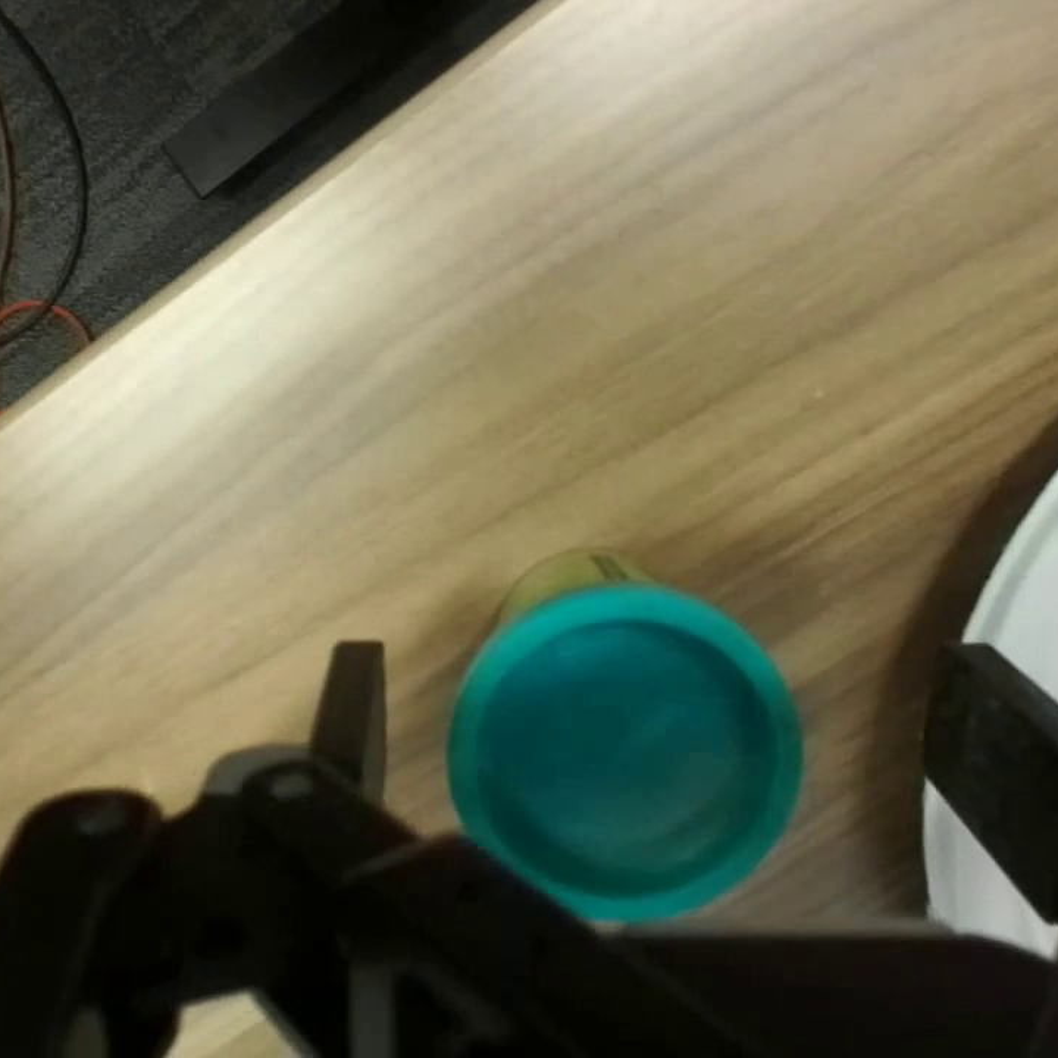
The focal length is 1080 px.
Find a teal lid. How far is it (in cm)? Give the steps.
Location: (625, 750)
Edge pixels: (472, 660), (780, 838)
Span in the image = √((780 − 472)² + (838 − 660)²) = 356 px
Physical span ≈ 5.2 cm
Depth = focal length × physical span ÷ span in the image = 1080 × 5.2 ÷ 356 = 15.8 cm
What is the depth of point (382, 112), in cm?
118.6
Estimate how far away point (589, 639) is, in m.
0.155
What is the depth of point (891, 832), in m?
0.213
